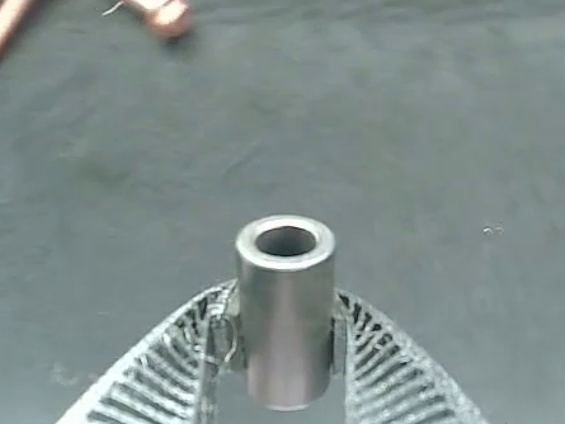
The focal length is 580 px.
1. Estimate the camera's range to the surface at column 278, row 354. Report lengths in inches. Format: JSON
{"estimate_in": 4.7}
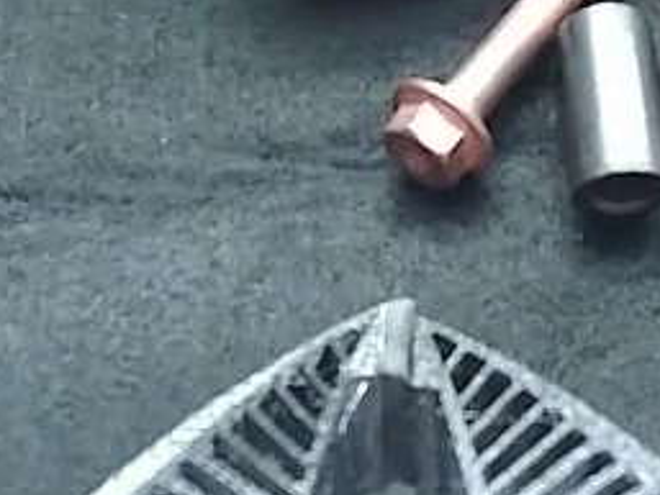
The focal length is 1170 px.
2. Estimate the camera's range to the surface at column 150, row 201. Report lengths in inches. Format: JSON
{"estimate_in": 7.5}
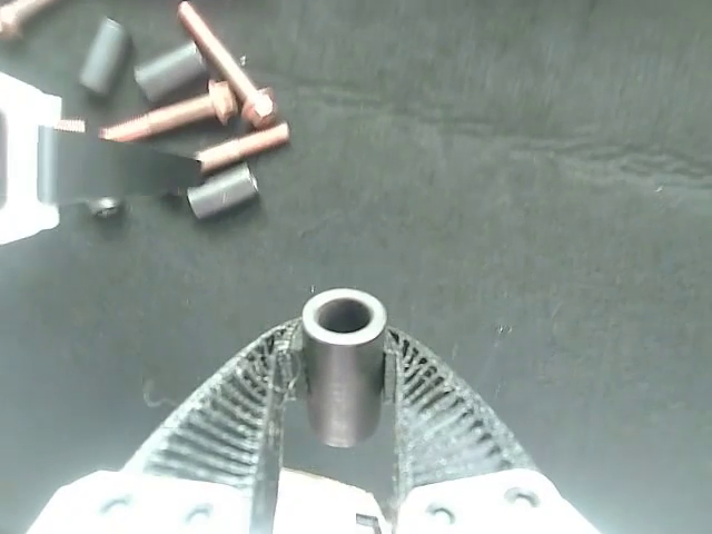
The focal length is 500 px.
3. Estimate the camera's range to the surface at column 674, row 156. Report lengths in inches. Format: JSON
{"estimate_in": 11.7}
